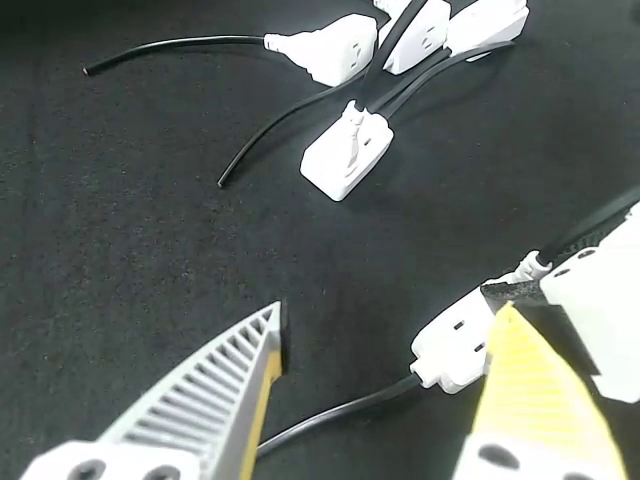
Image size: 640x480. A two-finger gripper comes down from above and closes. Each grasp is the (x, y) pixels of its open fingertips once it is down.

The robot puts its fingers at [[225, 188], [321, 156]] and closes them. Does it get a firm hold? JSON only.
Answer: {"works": false, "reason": "misses"}

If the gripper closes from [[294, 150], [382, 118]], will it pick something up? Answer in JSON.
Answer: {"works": true}

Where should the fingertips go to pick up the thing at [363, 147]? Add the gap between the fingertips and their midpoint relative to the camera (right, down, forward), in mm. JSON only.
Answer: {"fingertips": [[320, 121], [373, 174]], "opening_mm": 42, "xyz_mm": [18, -44, 230]}

